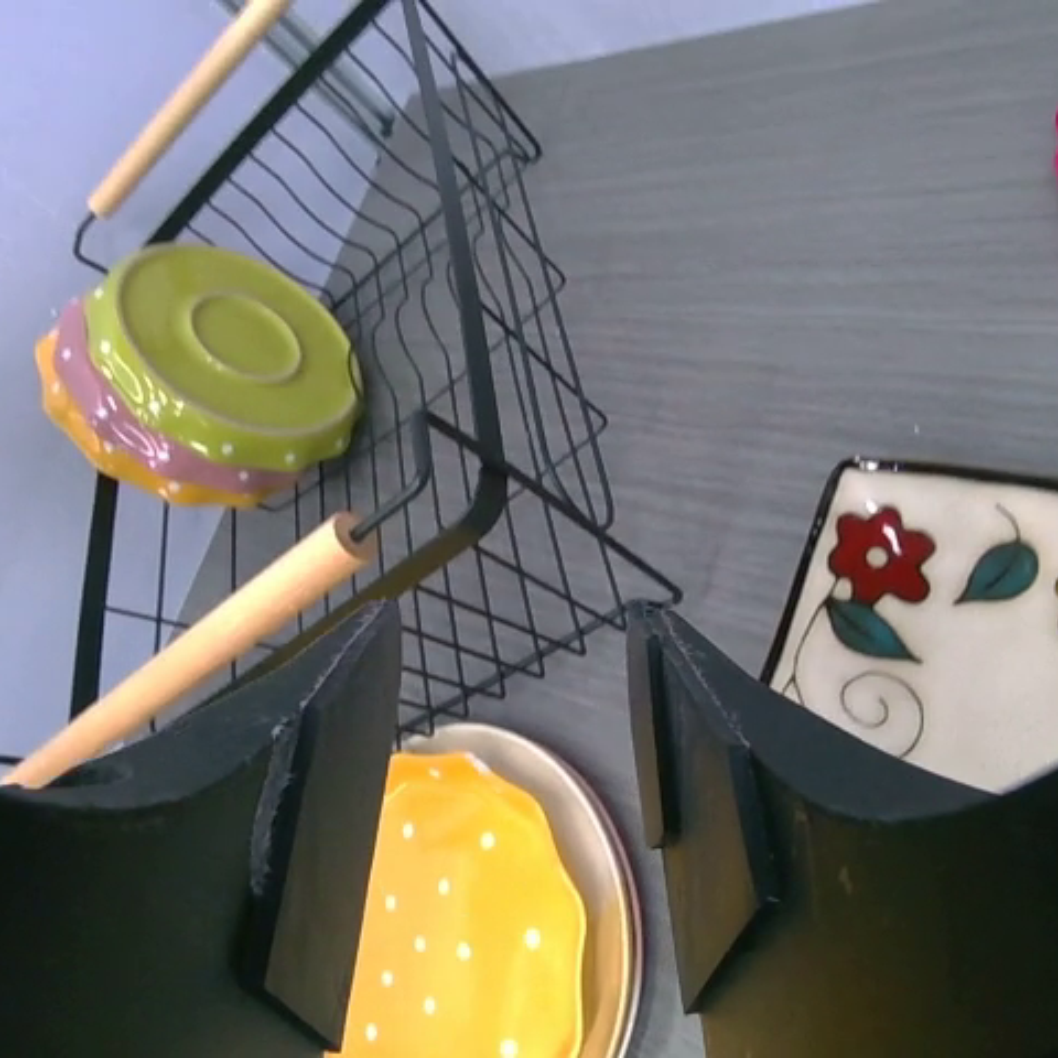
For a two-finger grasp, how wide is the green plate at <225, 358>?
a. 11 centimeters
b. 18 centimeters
b. 18 centimeters

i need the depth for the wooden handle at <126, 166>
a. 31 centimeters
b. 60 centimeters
b. 60 centimeters

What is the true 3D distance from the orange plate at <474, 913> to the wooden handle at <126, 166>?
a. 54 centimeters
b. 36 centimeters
a. 54 centimeters

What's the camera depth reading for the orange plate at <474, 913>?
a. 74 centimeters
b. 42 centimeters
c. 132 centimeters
b. 42 centimeters

